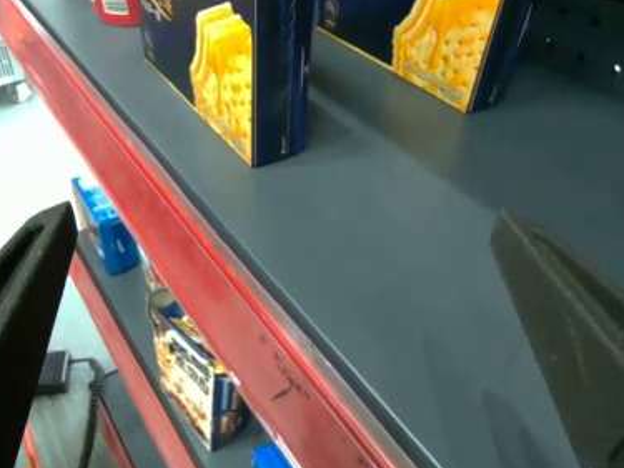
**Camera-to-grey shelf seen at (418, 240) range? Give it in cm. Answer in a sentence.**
The grey shelf seen at (418, 240) sits about 25.8 centimetres away.

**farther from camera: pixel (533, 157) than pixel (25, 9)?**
nope

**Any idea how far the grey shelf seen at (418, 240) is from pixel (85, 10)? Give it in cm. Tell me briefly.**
Close to 34.2 centimetres.

